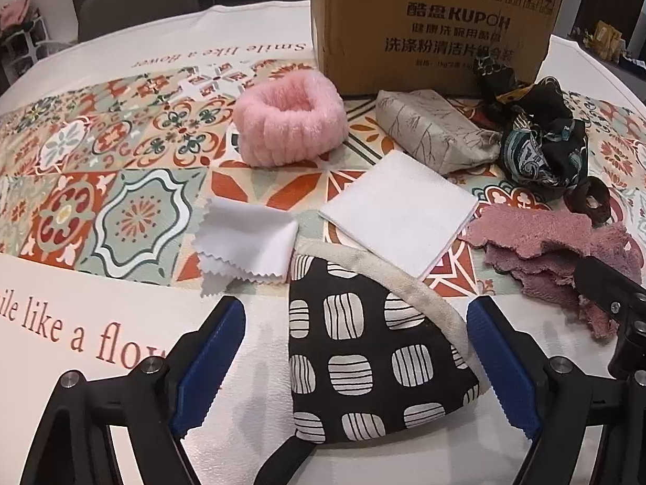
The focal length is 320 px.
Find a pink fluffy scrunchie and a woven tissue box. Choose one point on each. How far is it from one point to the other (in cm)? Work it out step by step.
Pink fluffy scrunchie: at (293, 117), depth ≈ 19.0 cm
Woven tissue box: at (427, 127), depth ≈ 22.0 cm
Difference in the image plane ≈ 8.9 cm
Depth difference = 22.0 - 19.0 = 3.0 cm
Total distance = √(difference in the image plane² + depth difference²) = √(8.9² + 3.0²) = 9.4 cm
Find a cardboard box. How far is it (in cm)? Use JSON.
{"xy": [404, 16], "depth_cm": 22.6}
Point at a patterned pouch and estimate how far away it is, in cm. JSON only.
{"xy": [384, 359], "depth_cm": 11.2}
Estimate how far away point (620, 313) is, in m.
0.094
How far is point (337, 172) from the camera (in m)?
0.228
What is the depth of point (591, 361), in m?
0.143
